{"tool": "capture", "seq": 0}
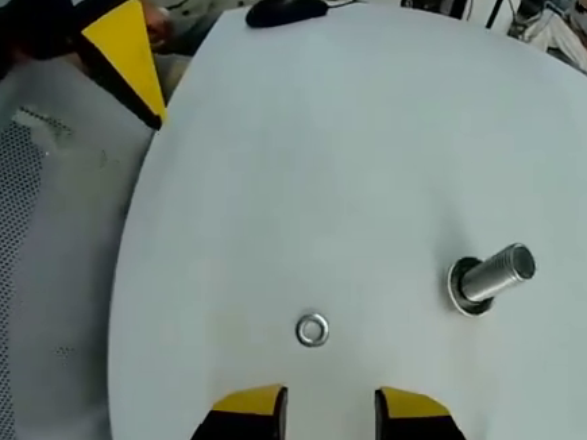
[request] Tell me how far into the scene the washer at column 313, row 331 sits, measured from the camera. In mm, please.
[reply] 152
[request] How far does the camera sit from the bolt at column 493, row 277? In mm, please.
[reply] 109
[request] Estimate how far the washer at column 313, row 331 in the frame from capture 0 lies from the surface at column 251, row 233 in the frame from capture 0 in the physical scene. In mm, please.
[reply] 73
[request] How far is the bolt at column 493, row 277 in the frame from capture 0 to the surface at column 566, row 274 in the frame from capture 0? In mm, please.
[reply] 124
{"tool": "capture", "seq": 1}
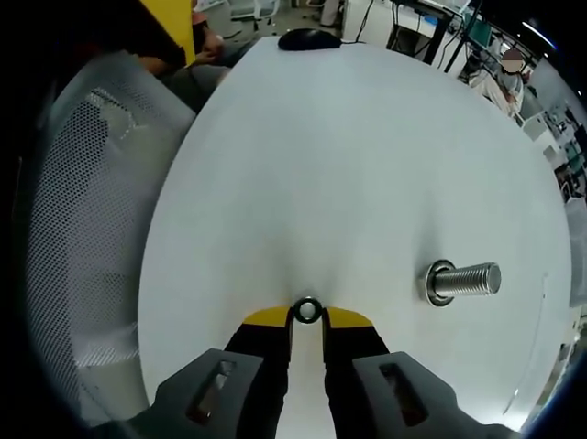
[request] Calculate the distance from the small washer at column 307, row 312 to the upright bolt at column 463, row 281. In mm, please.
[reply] 101
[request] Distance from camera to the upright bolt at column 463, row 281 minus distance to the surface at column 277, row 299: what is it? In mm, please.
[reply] -42
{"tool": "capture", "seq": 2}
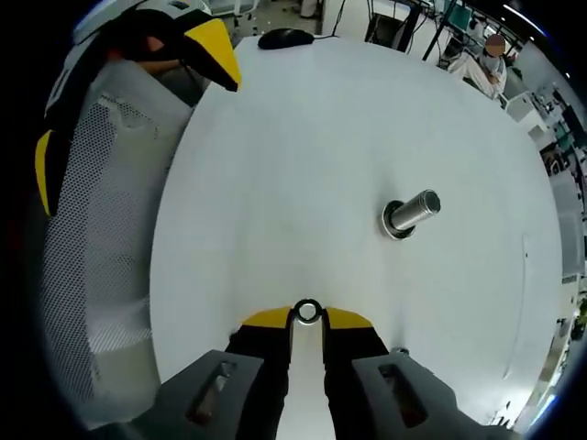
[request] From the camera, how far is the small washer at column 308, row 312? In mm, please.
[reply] 126
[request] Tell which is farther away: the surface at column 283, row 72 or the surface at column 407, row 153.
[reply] surface at column 283, row 72
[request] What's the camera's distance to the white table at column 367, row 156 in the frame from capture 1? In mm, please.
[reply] 154
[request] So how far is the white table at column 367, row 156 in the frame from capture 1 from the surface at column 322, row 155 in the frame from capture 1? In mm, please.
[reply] 40
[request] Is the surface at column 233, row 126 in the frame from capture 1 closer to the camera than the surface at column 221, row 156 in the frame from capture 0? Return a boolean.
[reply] True
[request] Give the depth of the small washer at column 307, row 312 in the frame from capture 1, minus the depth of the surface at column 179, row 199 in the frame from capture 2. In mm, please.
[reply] -56
